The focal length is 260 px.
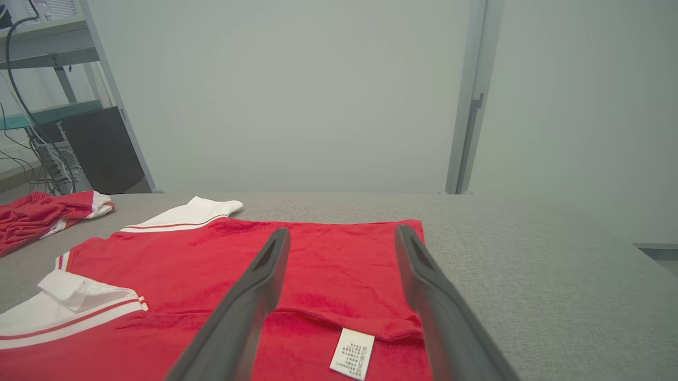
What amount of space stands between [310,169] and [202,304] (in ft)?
1.93

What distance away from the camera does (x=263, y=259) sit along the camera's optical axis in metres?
0.09

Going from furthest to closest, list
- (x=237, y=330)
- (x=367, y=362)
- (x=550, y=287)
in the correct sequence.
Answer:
1. (x=550, y=287)
2. (x=367, y=362)
3. (x=237, y=330)

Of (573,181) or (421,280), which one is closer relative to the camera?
(421,280)

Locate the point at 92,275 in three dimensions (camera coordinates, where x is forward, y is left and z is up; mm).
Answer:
(291, 283, -73)

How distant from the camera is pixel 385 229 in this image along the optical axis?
33.8cm

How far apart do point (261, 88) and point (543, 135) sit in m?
0.74

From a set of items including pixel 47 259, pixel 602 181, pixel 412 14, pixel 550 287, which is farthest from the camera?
pixel 602 181

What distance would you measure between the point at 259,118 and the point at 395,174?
419mm

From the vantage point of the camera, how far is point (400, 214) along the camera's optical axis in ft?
1.28

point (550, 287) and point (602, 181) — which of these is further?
point (602, 181)

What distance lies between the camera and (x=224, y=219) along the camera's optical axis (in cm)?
36.3

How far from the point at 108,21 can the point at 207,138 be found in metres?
0.38

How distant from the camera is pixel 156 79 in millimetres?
720

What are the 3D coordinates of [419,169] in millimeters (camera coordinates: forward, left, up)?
(745, -229, 123)

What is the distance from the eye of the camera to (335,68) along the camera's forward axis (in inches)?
25.64

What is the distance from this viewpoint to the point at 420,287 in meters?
0.08

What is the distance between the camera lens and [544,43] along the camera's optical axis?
56.3 centimetres

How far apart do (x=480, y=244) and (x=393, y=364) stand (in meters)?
0.20

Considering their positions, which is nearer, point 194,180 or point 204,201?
point 204,201

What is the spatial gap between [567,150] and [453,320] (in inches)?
33.14

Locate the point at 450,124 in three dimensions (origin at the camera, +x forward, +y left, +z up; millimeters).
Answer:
(676, -289, 229)

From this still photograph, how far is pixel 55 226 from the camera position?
15.28 inches
